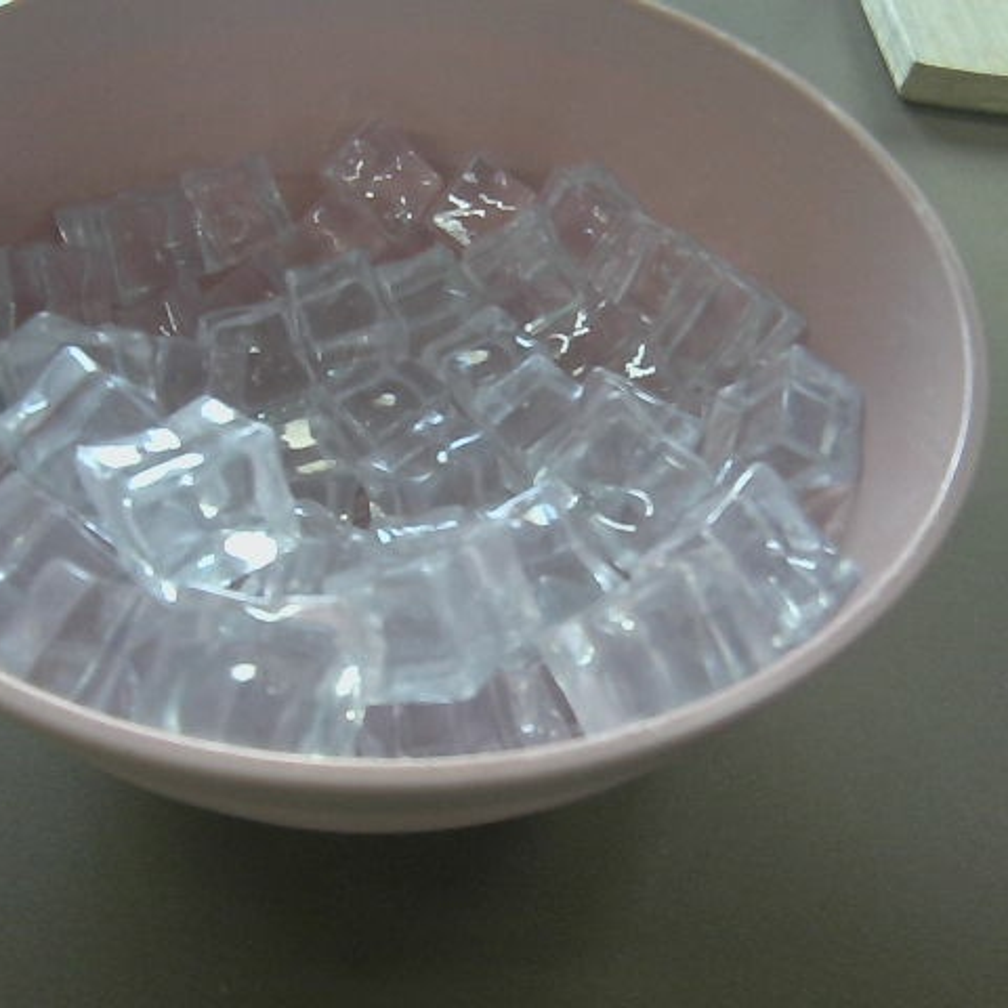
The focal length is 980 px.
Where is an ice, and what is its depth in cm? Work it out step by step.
Location: (486, 194)
Edge pixels: (451, 183), (500, 223)
Size in pixels = √((500 - 451)² + (223 - 183)²) = 63 px
Physical size ≈ 1.5 cm
Depth = focal length × physical size / size in pixels = 980 × 1.5 / 63 = 23.3 cm
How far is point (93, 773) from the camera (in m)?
0.20
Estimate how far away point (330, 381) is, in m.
0.20
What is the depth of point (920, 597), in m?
0.24
